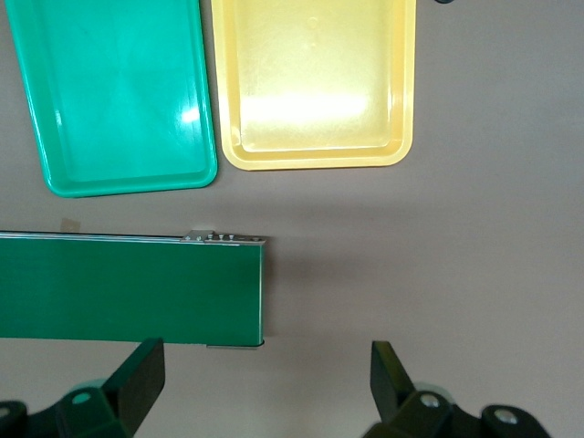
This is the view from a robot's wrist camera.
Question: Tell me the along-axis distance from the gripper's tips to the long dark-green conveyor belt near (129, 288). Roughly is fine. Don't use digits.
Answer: three hundred eighteen millimetres

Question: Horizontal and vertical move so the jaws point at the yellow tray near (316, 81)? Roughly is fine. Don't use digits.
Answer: forty-five millimetres right and two hundred sixteen millimetres up

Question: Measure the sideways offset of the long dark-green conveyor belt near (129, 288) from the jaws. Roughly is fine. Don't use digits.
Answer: two hundred fifteen millimetres left

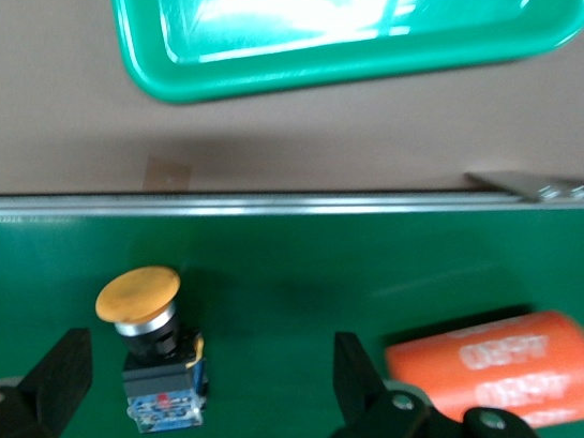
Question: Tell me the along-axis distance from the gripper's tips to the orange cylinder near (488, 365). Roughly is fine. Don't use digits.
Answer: twenty millimetres

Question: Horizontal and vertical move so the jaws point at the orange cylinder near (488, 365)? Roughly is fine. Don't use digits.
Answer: one hundred twenty-two millimetres right and twenty-three millimetres down

